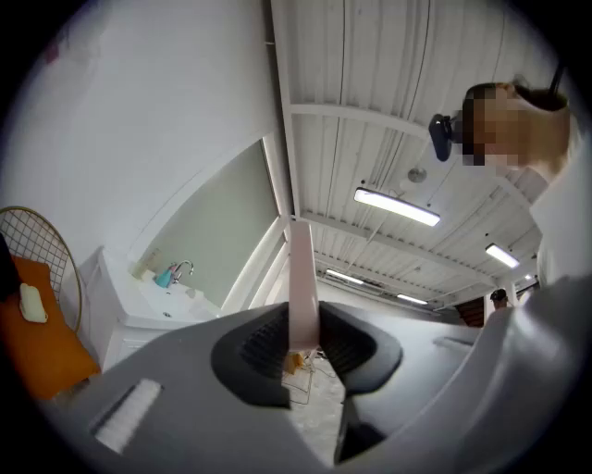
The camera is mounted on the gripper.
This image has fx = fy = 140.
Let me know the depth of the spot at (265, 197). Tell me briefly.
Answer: The z-distance from the camera to the spot at (265, 197) is 205.1 centimeters.
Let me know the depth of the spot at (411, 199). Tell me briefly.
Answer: The z-distance from the camera to the spot at (411, 199) is 162.0 centimeters.
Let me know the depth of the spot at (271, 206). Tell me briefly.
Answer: The z-distance from the camera to the spot at (271, 206) is 233.8 centimeters.
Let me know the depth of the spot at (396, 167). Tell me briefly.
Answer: The z-distance from the camera to the spot at (396, 167) is 141.6 centimeters.
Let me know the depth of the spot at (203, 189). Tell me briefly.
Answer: The z-distance from the camera to the spot at (203, 189) is 105.4 centimeters.
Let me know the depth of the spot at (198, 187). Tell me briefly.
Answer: The z-distance from the camera to the spot at (198, 187) is 86.9 centimeters.
